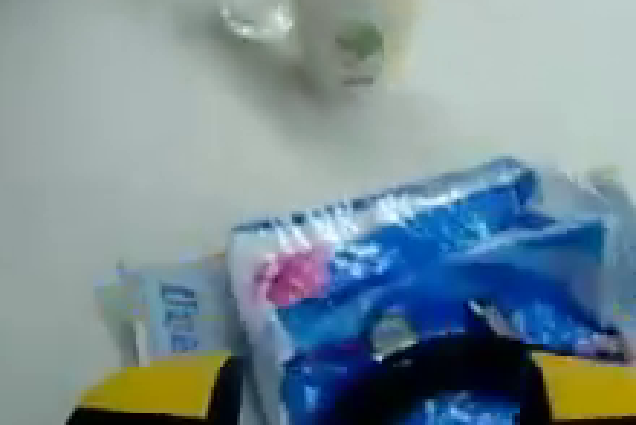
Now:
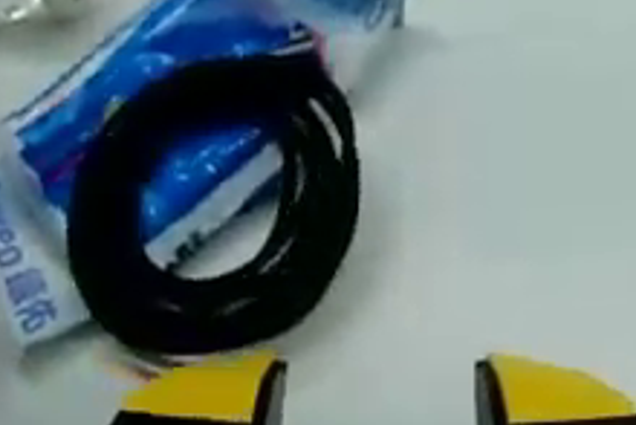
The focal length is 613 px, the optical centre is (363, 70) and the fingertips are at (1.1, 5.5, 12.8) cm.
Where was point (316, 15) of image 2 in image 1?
[630, 324]
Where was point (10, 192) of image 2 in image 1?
[211, 316]
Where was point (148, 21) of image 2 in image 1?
[448, 211]
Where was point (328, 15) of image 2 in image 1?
out of view
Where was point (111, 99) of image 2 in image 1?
[388, 306]
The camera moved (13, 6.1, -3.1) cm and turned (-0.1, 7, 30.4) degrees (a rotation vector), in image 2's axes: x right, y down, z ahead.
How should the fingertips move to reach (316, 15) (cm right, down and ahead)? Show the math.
Match in image 1: (630, 324)
Lens distortion: too large to triangulate
Depth ≈ 24.6 cm
Right of the camera = (x - centre x) × depth / focal length = (316 - 363) × 24.6 / 613 = -1.9 cm
Down from the camera = (y - centre y) × depth / focal length = (15 - 70) × 24.6 / 613 = -2.2 cm
From the fingertips = (right, down, depth) - fingertips = (-1.9, -2.2, 24.6) - (1.1, 5.5, 12.8) = (-3.0, -7.7, 11.8) cm
Between the fingers? no
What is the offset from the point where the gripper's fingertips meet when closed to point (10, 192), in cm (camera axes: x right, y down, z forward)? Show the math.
Match in image 1: (211, 316)
Lens distortion: too large to triangulate
Depth ≈ 23.5 cm
Right of the camera ≈ -15.6 cm
Down from the camera ≈ 5.4 cm
From the fingertips = (right, down, depth) - fingertips = (-15.6, 5.4, 23.5) - (1.1, 5.5, 12.8) = (-16.7, -0.1, 10.7) cm
Between the fingers? no
